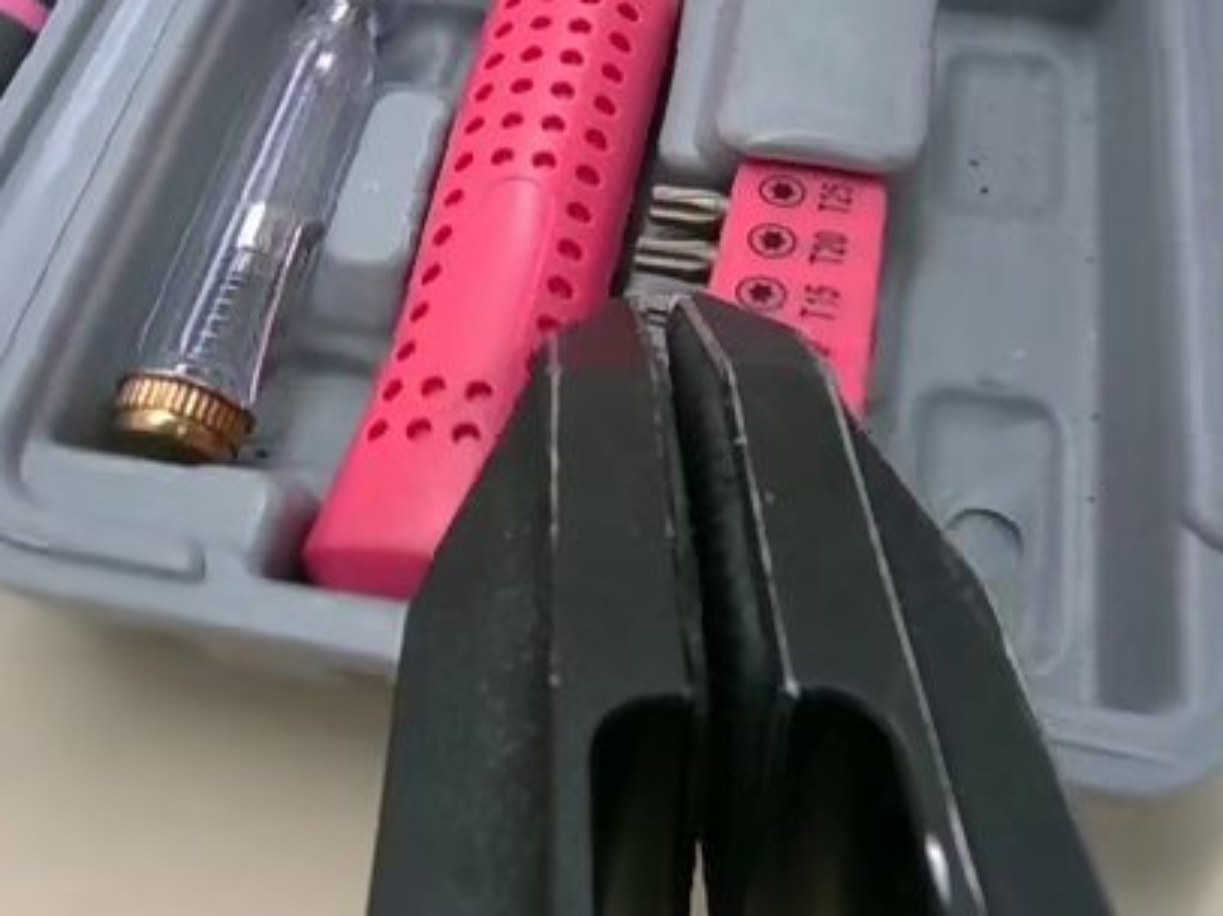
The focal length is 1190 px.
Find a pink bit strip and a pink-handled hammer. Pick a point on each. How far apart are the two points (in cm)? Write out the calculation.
Pink bit strip: at (805, 269), depth ≈ 11.6 cm
Pink-handled hammer: at (510, 206), depth ≈ 11.9 cm
Gap in the image plane ≈ 3.0 cm
Depth gap = 11.9 − 11.6 = 0.3 cm
Straight-line distance = √(gap in the image plane² + depth gap²) = √(3.0² + 0.3²) = 3.0 cm
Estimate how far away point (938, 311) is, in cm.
12.7
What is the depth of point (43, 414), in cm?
11.4
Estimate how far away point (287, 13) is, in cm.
14.7
